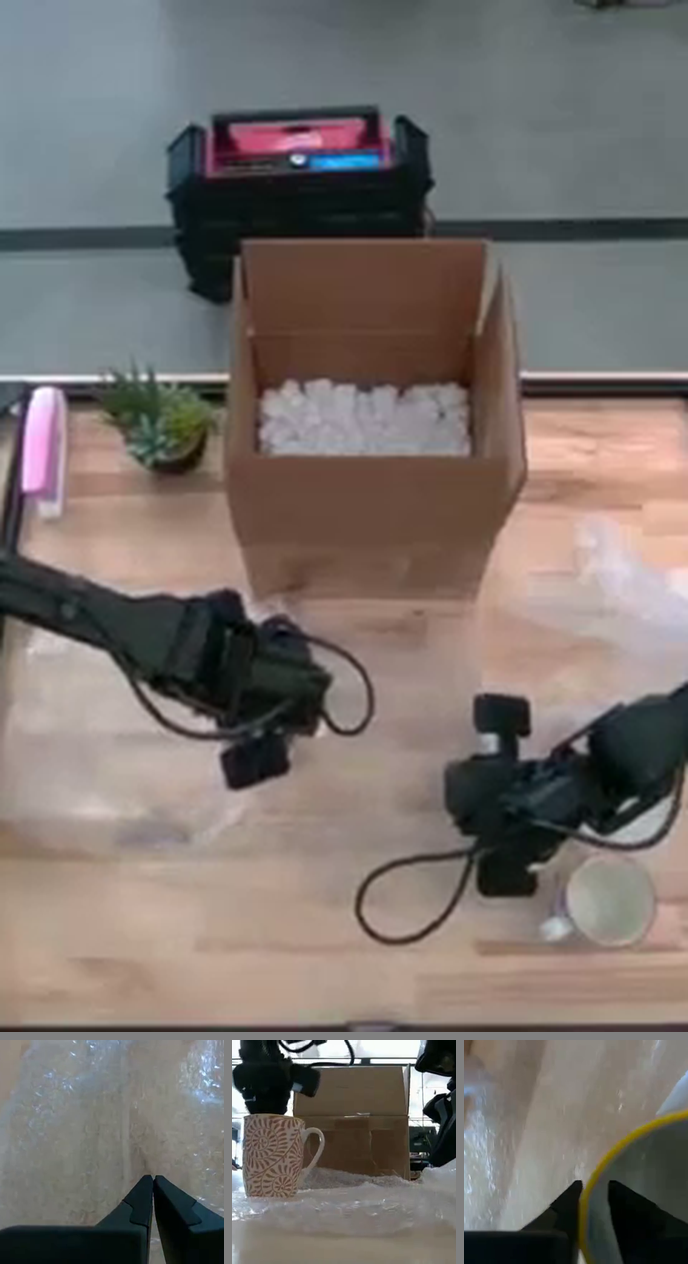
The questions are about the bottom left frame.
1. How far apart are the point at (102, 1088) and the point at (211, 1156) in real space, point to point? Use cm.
9.7
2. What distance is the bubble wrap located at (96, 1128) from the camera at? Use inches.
6.0
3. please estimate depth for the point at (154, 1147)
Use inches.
5.8
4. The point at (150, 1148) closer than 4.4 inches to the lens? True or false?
false
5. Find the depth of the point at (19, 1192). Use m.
0.138
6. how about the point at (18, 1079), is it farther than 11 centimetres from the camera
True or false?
true
